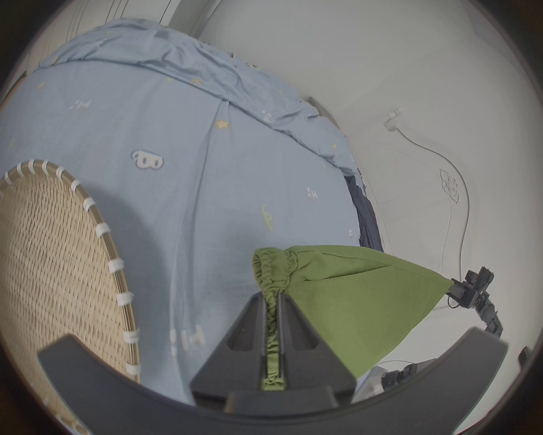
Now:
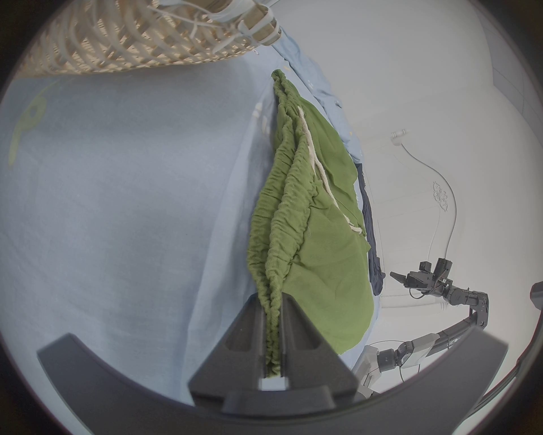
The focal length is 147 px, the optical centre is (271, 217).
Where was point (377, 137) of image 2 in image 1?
[368, 124]
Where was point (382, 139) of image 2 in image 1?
[374, 126]
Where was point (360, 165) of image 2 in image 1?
[352, 178]
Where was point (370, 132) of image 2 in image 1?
[360, 120]
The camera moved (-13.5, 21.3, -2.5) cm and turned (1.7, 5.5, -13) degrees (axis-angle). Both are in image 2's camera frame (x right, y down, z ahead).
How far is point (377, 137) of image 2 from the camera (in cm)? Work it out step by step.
Same point in image 1: (368, 124)
Lens distortion: too large to triangulate
Depth ≈ 114.5 cm
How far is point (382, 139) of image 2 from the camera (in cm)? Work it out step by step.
Same point in image 1: (374, 126)
Lens distortion: too large to triangulate
Depth ≈ 107.7 cm
